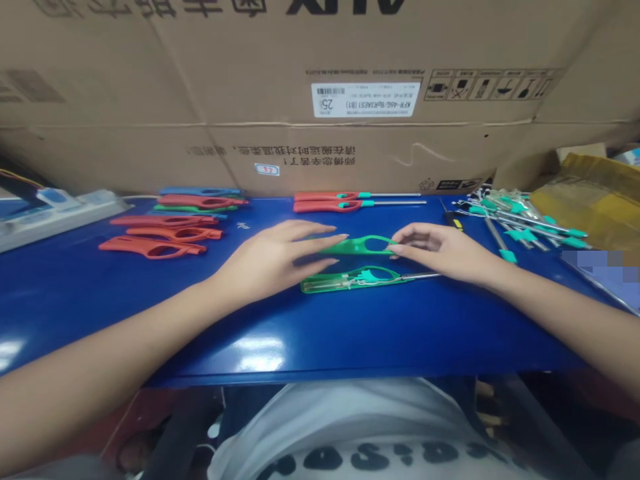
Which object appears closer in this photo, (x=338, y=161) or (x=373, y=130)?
(x=373, y=130)

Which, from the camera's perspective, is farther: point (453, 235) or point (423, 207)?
point (423, 207)

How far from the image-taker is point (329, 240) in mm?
247

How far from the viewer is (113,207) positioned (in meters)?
0.439

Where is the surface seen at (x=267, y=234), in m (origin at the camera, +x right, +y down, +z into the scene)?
(-0.056, -0.008, 0.238)

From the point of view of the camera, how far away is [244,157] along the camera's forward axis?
39.4cm

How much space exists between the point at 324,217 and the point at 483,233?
0.297m

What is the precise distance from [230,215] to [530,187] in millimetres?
642

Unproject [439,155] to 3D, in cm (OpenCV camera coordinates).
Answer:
(21.4, -20.0, 36.1)

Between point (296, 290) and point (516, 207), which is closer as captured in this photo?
point (296, 290)

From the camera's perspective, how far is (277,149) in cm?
37.3

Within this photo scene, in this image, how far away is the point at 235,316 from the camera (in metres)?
0.227

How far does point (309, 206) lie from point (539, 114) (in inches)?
16.24

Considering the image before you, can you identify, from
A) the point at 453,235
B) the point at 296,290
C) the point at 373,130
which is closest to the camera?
the point at 453,235

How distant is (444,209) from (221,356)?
1.492ft

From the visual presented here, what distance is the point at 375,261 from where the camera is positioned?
1.029ft

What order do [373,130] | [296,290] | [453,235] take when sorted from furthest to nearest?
[373,130] → [296,290] → [453,235]

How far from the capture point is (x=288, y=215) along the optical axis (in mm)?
412

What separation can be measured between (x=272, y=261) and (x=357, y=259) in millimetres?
145

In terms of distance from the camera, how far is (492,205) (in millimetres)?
384

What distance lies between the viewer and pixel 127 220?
38.6 cm

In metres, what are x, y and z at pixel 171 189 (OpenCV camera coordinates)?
(-0.285, -0.129, 0.448)

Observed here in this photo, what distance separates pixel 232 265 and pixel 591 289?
1.542ft
